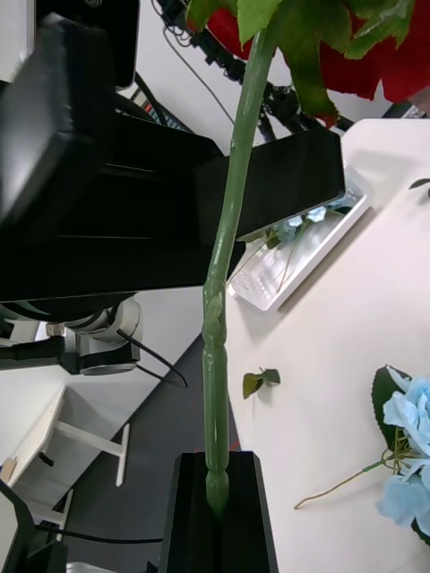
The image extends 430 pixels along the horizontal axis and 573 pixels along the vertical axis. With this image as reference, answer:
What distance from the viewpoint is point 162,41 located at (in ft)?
6.569

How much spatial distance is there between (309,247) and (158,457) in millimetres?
2222

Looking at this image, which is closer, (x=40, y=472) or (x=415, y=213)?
(x=415, y=213)

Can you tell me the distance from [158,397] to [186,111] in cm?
225.9

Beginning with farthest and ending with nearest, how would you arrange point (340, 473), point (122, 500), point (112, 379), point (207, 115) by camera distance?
point (112, 379)
point (122, 500)
point (207, 115)
point (340, 473)

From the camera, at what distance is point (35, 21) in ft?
0.430

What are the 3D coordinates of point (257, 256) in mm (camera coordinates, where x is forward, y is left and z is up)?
(1014, -135, 90)

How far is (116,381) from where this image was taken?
3069 mm

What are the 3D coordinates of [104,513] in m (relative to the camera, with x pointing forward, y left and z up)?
(2.744, 0.835, -1.781)

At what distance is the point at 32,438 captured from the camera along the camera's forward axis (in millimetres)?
2819

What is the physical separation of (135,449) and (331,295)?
2687 mm

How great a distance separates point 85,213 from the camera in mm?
119

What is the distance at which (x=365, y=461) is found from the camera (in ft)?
1.517

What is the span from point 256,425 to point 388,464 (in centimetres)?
27.9

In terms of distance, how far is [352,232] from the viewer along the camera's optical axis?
746 mm

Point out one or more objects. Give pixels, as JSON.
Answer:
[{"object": "green rose stem", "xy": [227, 243]}]

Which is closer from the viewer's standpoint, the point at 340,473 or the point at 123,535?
the point at 340,473

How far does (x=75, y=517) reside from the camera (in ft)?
10.361
